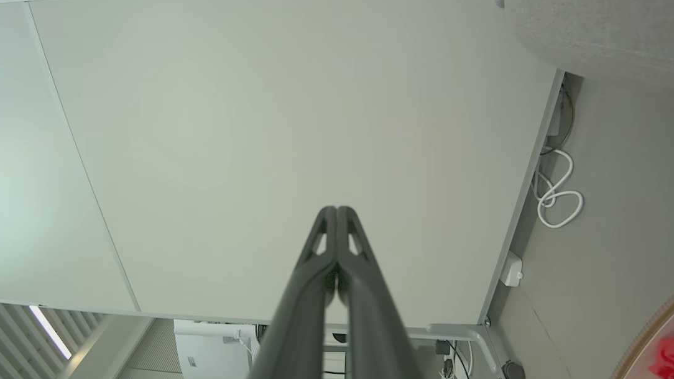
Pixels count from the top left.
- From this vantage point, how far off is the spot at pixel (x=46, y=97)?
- I'd estimate 71.1 cm.
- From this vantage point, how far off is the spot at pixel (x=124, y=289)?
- I'd estimate 100.5 cm.
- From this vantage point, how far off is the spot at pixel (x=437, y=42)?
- I'd estimate 63.2 cm.
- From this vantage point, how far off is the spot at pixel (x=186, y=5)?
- I'd estimate 61.9 cm.
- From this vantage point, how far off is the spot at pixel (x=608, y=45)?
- I'd estimate 20.9 cm.
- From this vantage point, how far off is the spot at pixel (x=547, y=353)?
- I'd estimate 74.4 cm.
